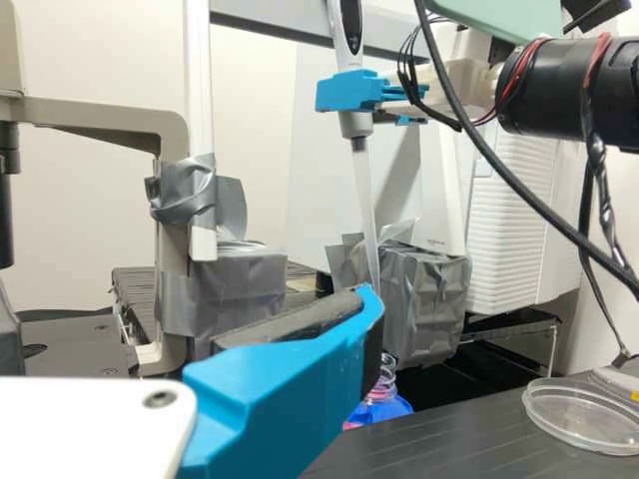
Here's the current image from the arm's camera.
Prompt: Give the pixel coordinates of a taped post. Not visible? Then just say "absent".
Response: x=201, y=249

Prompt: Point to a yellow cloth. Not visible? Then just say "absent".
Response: absent

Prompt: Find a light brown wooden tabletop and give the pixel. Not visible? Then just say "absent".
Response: absent

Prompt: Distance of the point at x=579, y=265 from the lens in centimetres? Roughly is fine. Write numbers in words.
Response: seventy-two centimetres

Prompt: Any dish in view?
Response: yes

